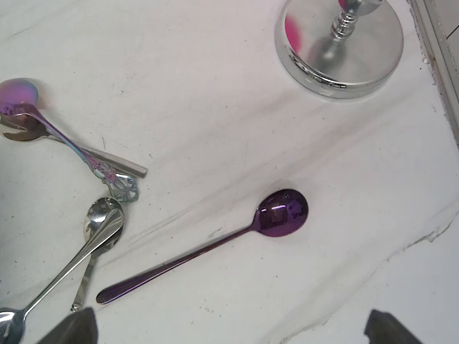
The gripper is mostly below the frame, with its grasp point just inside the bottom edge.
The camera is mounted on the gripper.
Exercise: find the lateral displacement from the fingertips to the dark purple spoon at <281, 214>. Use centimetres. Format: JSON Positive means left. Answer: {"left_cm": -4.6}
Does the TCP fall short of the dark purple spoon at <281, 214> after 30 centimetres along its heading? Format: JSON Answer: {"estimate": false}
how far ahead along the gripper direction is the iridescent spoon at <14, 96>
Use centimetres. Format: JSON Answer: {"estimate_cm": 25.7}
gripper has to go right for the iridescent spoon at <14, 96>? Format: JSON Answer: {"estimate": false}
